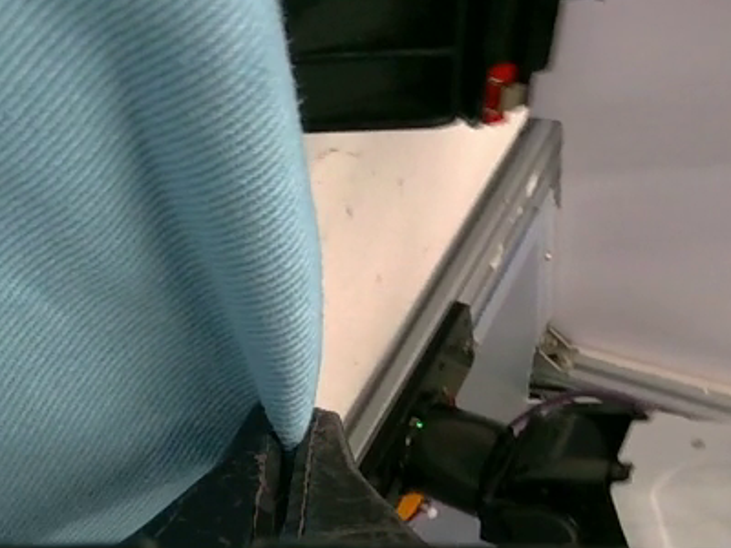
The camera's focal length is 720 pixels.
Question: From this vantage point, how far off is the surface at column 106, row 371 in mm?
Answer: 131 mm.

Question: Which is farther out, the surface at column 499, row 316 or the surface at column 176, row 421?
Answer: The surface at column 499, row 316.

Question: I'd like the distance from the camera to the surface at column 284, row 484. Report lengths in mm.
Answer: 101 mm.

